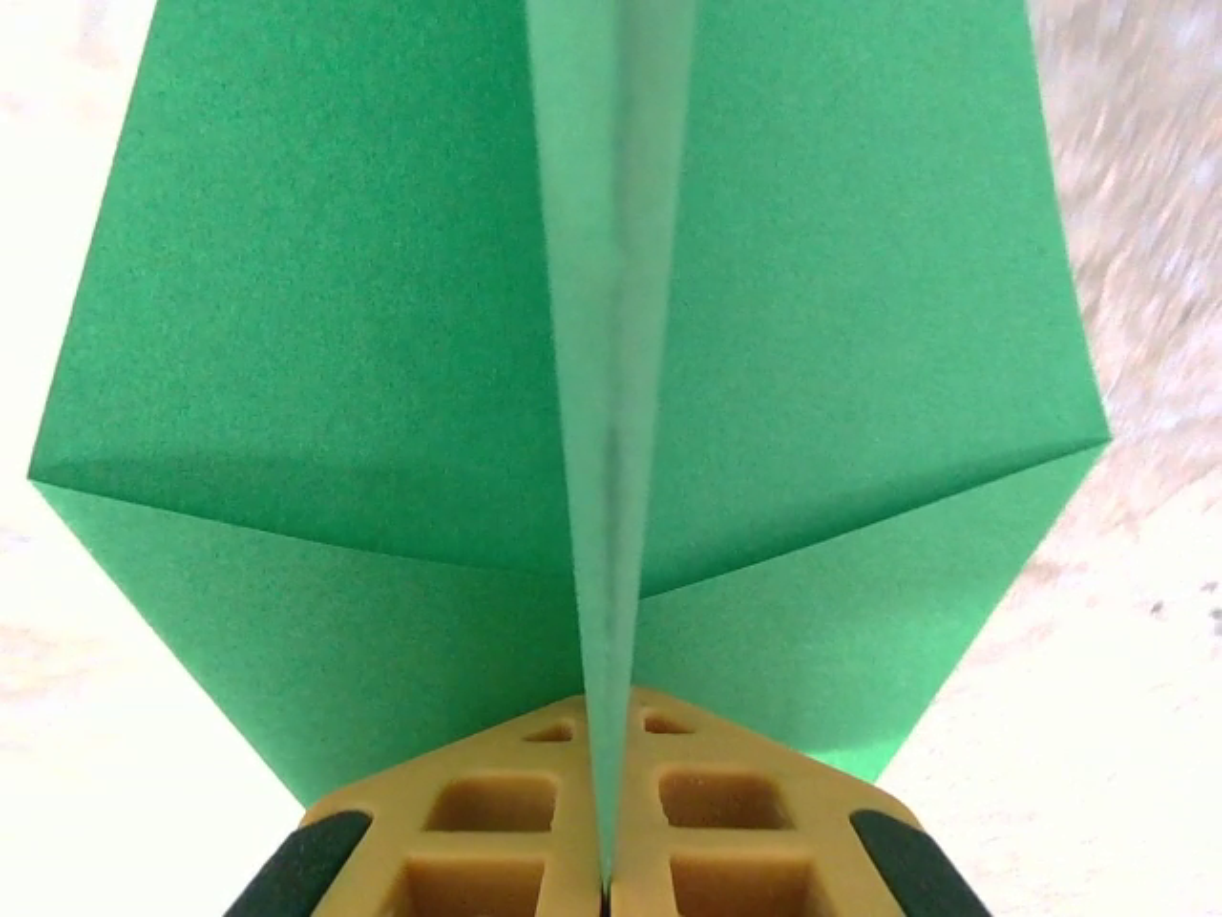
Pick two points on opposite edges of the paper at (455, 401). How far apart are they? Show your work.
Actual span ≈ 12.8 cm
Edge pixels: (48, 401), (1096, 401)
Apparent span = 1096 - 48 = 1048 px
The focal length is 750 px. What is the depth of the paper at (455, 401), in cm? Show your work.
Depth = focal length · actual span / apparent span = 750 · 12.8 / 1048 = 9.2 cm
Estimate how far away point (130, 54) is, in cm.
9.4
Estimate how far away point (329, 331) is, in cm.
8.8
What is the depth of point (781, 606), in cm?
9.3
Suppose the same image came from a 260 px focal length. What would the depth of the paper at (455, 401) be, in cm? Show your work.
Depth = focal length · actual span / apparent span = 260 · 12.8 / 1048 = 3.2 cm
